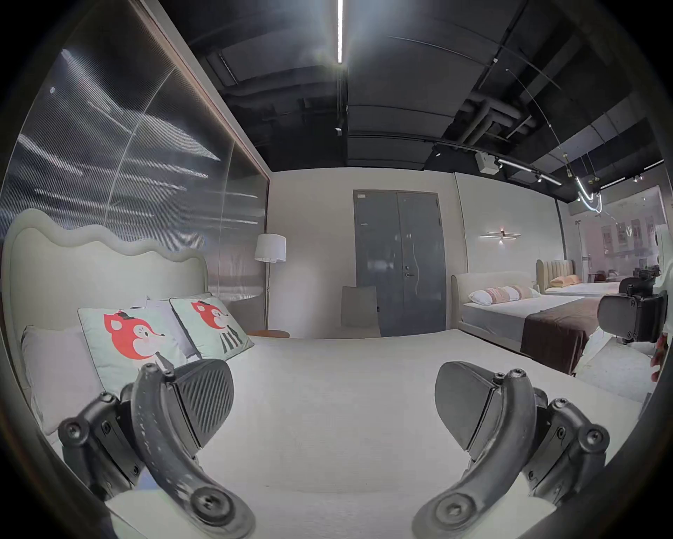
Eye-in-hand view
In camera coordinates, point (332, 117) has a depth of 2.83 metres.
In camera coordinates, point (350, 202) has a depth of 2.99 metres.
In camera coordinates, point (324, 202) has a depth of 2.99 metres.
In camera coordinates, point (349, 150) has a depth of 2.62 metres.
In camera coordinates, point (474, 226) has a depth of 2.90 metres.
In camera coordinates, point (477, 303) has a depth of 2.39 metres.
